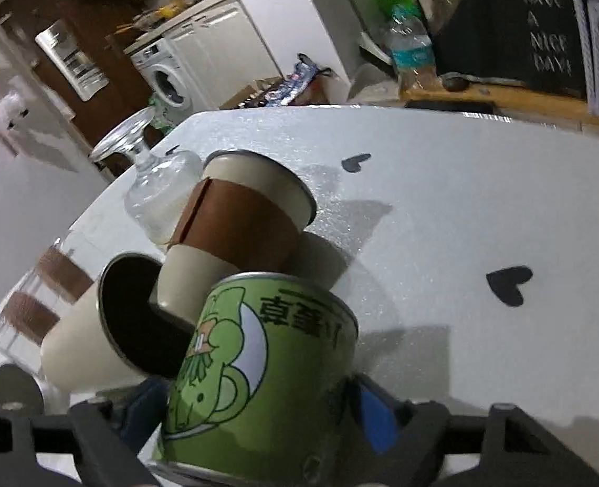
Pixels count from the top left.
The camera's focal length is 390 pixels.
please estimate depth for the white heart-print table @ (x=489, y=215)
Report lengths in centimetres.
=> About 21.2 centimetres
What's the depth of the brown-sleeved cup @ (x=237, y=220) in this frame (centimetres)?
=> About 21.1 centimetres
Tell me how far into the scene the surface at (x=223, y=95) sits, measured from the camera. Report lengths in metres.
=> About 2.306 metres
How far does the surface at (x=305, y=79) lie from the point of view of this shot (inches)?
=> About 63.5 inches
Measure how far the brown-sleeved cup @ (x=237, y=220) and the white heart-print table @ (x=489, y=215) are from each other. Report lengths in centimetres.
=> About 14.6 centimetres
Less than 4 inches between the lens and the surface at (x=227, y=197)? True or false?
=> False
